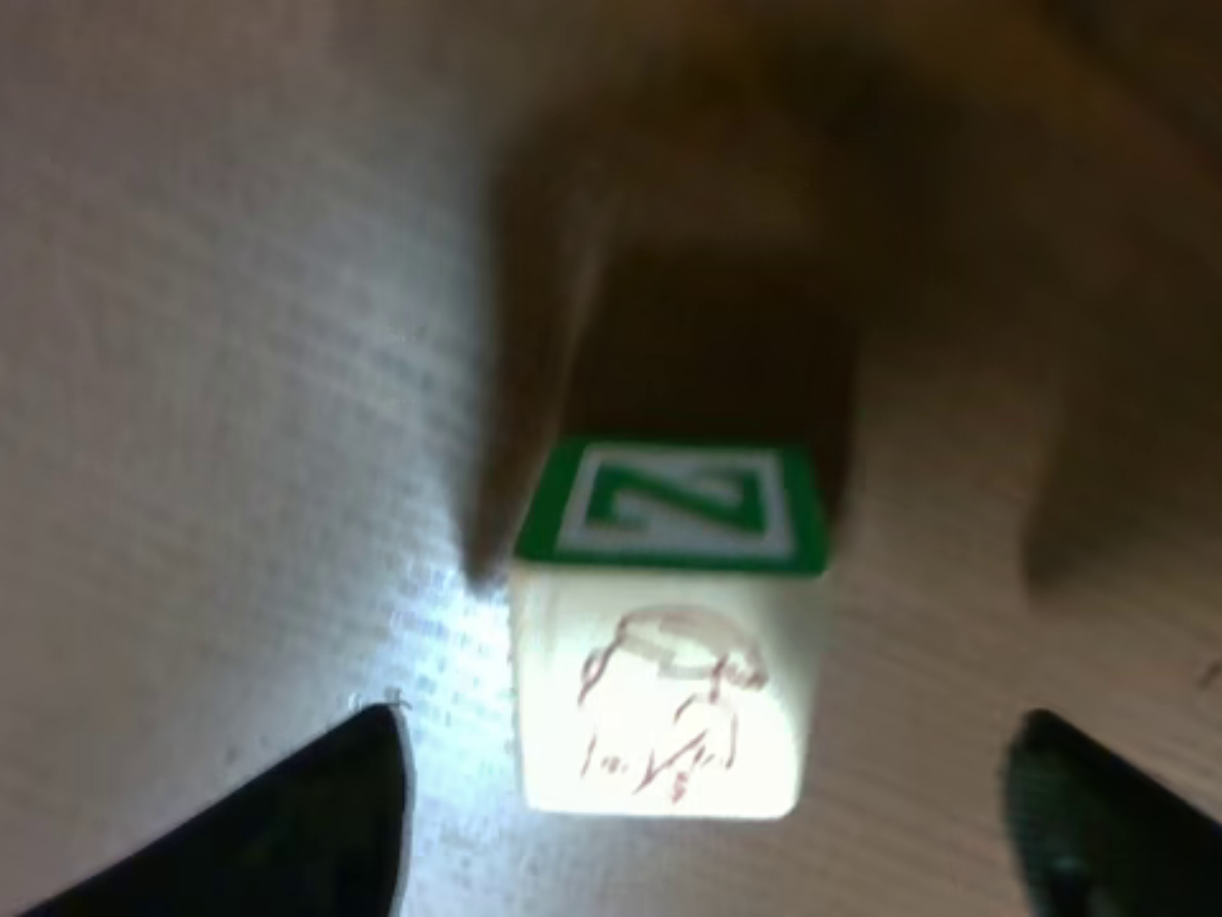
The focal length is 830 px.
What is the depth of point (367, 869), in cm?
8.6
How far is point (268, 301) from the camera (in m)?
0.094
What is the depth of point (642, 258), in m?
0.092
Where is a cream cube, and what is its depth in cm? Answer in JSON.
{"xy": [670, 548], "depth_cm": 7.7}
